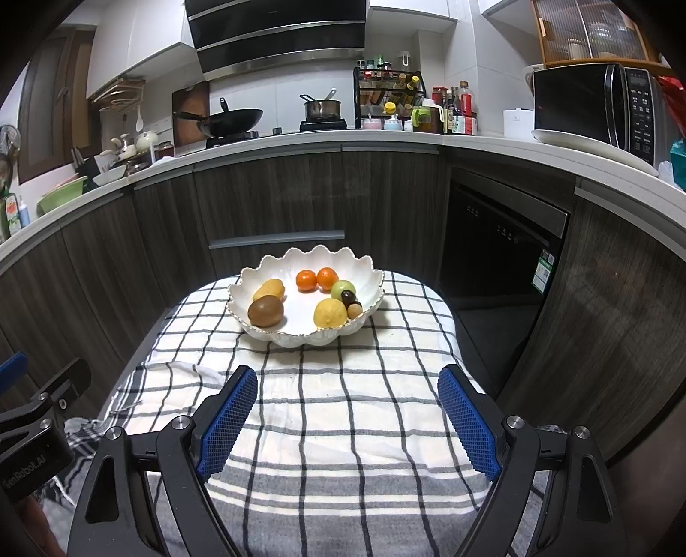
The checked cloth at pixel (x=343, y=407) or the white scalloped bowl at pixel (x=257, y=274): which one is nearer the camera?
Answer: The checked cloth, I think.
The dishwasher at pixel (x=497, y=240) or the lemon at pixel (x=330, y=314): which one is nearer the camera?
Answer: The lemon, I think.
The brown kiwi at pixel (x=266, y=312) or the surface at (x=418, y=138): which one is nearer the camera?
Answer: The brown kiwi at pixel (x=266, y=312), I think.
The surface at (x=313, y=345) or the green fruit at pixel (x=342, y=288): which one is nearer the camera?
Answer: The surface at (x=313, y=345), I think.
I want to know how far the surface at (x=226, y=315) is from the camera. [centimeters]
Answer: Maybe 50.3 cm.
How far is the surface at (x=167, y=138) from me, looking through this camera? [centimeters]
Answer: Approximately 115.9 cm.
